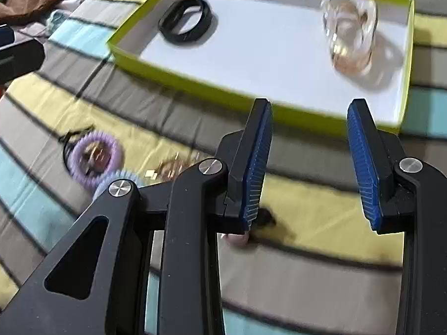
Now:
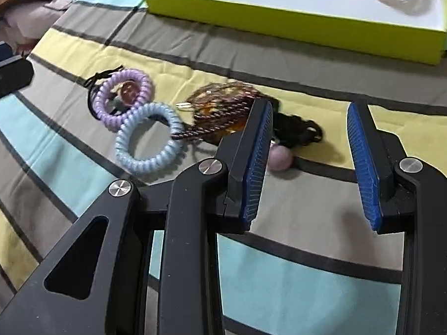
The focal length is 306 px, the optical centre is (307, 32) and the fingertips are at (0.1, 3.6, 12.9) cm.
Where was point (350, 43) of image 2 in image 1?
[308, 123]
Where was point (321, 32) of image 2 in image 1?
[281, 111]
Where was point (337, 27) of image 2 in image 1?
[297, 108]
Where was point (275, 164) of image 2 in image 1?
[233, 242]
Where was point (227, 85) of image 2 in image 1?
[191, 158]
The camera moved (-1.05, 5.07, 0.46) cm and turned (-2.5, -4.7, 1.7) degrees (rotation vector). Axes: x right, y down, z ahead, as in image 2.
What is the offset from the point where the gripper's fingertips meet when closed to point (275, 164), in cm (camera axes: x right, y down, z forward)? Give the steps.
Match in image 1: (233, 242)
Lens distortion: too large to triangulate
Depth ≈ 15.6 cm
Right of the camera ≈ -1.7 cm
Down from the camera ≈ 7.2 cm
Offset = (right, down, depth) - fingertips = (-1.7, 7.2, 15.6) - (0.1, 3.6, 12.9) = (-1.8, 3.6, 2.7) cm
Between the fingers? no
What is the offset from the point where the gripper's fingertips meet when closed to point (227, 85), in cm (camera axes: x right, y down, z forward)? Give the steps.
Match in image 1: (191, 158)
Lens distortion: too large to triangulate
Depth ≈ 20.4 cm
Right of the camera ≈ -5.5 cm
Down from the camera ≈ 3.7 cm
Offset = (right, down, depth) - fingertips = (-5.5, 3.7, 20.4) - (0.1, 3.6, 12.9) = (-5.6, 0.1, 7.5) cm
Between the fingers? no
